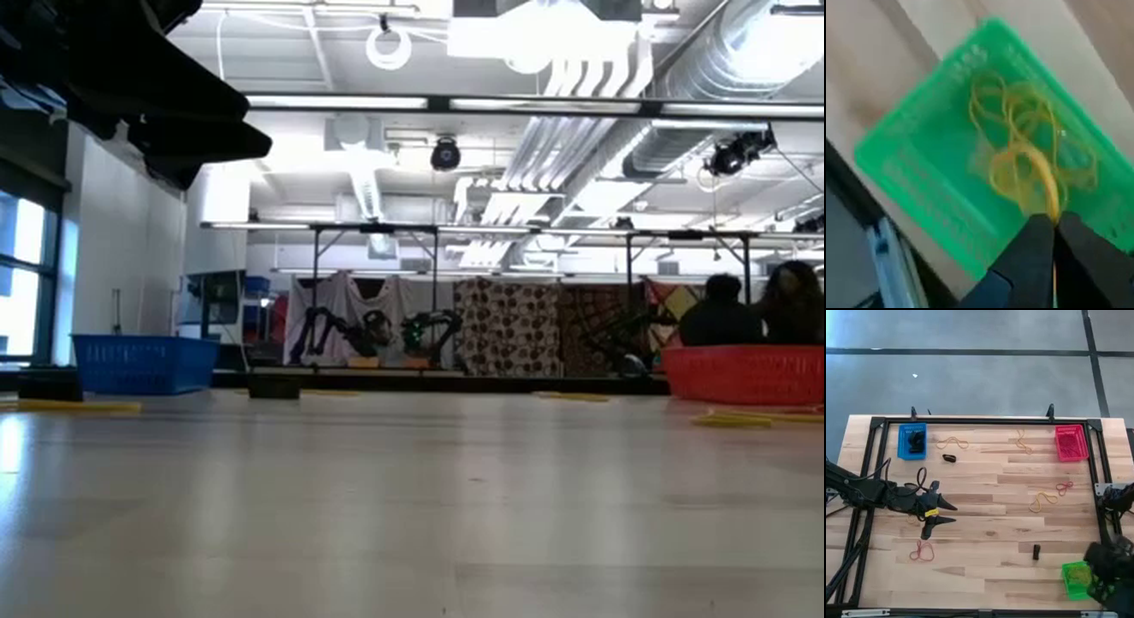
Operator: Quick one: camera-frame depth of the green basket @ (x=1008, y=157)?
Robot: 29.7 cm
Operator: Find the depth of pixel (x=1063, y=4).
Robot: 27.8 cm
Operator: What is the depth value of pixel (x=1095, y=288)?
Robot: 6.6 cm
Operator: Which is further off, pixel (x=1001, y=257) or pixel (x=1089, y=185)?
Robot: pixel (x=1089, y=185)
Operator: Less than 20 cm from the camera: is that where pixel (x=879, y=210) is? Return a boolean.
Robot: false
